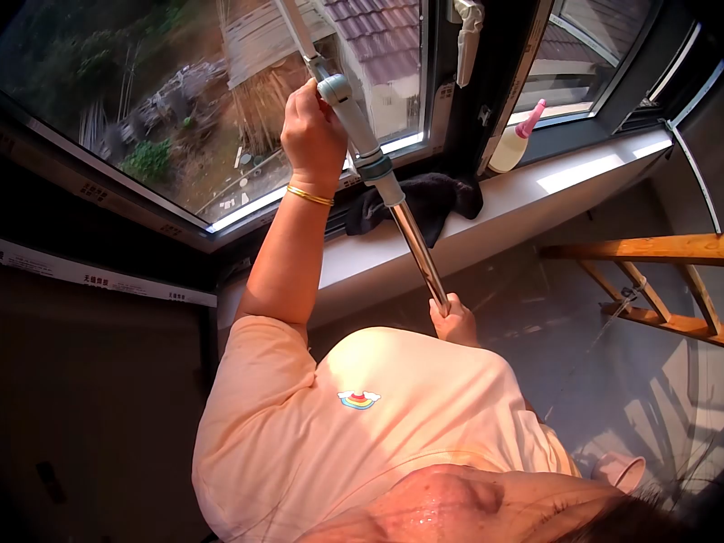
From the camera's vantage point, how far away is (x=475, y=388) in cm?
25.8

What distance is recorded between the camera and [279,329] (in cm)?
32.0

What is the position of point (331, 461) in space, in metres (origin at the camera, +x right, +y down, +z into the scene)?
(-0.022, 0.141, 0.170)

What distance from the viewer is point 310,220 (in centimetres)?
33.1

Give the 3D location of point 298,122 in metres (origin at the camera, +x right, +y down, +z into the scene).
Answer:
(-0.067, -0.161, 0.264)

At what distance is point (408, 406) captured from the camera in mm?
227

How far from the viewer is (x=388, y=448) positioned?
18.2cm

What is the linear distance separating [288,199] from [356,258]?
0.28 meters

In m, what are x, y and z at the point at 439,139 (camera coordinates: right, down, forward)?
(0.153, -0.258, 0.487)

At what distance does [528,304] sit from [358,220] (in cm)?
173.8

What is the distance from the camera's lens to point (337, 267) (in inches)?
23.39

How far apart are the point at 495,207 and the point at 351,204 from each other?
32.3cm

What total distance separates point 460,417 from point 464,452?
43mm

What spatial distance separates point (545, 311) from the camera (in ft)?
5.49

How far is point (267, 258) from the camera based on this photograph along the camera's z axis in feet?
1.10

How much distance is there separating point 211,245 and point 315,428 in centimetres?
46.8

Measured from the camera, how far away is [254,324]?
31.3 centimetres

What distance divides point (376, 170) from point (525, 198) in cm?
45.4
